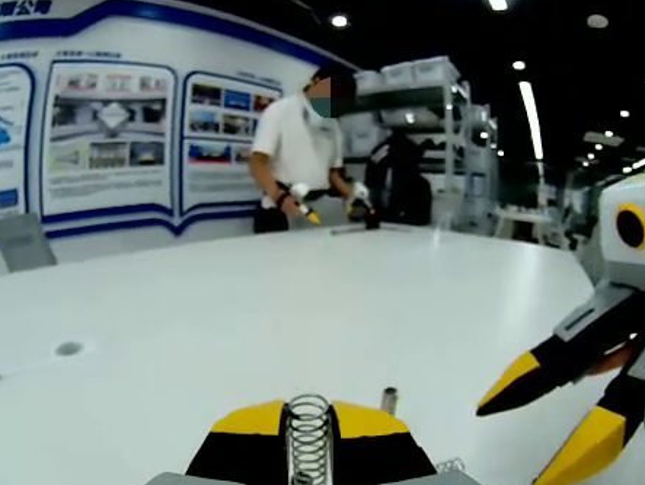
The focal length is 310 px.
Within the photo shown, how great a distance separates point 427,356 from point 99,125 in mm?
2126

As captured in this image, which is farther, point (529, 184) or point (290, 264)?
point (529, 184)

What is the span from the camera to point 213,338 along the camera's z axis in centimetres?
37.1

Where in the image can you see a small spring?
(309, 443)

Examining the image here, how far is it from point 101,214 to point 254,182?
1.288m

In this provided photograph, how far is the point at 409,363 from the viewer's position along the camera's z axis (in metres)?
0.327

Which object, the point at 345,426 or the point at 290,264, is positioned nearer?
the point at 345,426

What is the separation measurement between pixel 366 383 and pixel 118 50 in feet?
7.690

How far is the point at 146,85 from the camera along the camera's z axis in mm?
1678

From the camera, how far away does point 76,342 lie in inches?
11.85

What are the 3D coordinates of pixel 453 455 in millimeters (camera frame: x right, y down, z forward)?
(106, 164, 183)

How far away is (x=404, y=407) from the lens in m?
0.250

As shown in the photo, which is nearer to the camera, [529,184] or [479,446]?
[479,446]

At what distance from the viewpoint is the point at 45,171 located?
1.269 metres

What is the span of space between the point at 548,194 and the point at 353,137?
440.6cm

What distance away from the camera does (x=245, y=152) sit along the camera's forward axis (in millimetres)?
2418

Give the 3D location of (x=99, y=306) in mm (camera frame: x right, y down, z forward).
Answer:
(-387, 108, 428)

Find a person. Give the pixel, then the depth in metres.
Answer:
[303, 162], 1.473 metres

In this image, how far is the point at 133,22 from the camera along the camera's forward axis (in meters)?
1.459
